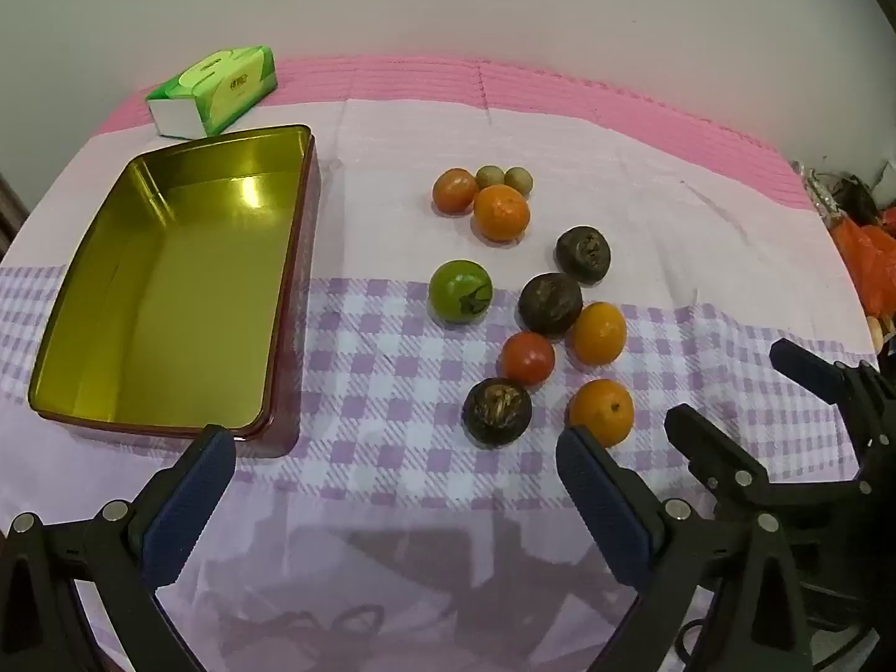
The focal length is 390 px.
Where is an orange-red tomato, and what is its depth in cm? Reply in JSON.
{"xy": [527, 359], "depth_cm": 19.7}
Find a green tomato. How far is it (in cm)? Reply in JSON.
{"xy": [461, 285], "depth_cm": 21.3}
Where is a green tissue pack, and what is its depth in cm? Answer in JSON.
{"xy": [202, 99], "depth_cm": 31.2}
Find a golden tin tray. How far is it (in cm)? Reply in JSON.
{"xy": [174, 327], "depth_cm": 23.3}
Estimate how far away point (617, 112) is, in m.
0.394
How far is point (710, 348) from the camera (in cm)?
21.3
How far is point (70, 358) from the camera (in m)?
0.198
